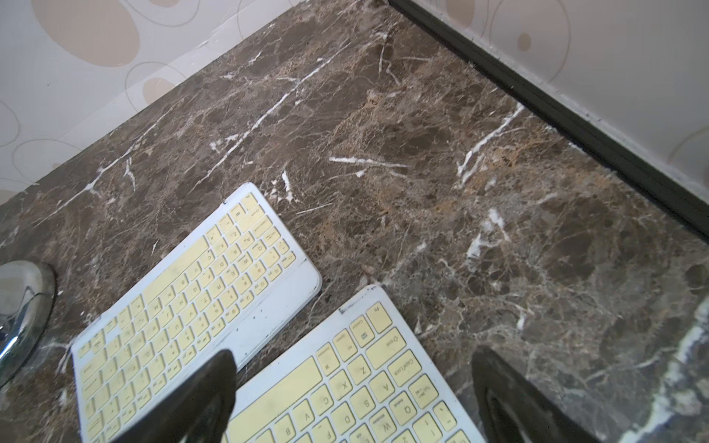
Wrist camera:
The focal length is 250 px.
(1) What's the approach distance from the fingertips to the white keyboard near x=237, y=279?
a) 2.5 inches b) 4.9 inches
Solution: b
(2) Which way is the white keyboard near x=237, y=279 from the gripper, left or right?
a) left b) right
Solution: a
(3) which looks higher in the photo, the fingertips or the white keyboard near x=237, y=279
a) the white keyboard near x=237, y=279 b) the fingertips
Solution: a
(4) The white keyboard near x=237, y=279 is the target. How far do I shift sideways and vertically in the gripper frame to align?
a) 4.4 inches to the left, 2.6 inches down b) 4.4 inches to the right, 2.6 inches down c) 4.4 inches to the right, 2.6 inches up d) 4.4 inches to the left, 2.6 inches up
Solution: a
